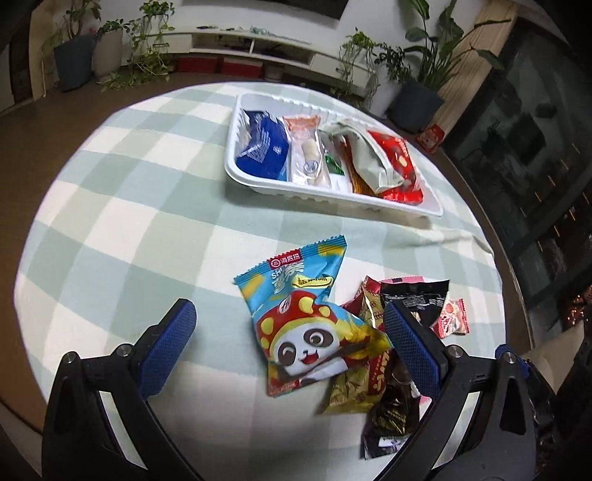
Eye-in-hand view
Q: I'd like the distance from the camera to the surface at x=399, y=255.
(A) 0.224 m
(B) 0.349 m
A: (A) 0.224 m
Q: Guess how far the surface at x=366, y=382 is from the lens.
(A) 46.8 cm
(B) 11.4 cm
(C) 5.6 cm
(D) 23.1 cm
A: (B) 11.4 cm
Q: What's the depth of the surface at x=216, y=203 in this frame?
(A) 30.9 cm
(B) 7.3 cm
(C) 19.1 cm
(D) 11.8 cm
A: (C) 19.1 cm
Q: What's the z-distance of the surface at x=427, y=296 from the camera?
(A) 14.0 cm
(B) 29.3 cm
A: (A) 14.0 cm
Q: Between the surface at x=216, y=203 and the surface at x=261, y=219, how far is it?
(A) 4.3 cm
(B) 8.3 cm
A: (A) 4.3 cm
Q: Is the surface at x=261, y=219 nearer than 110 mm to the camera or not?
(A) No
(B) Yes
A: (A) No
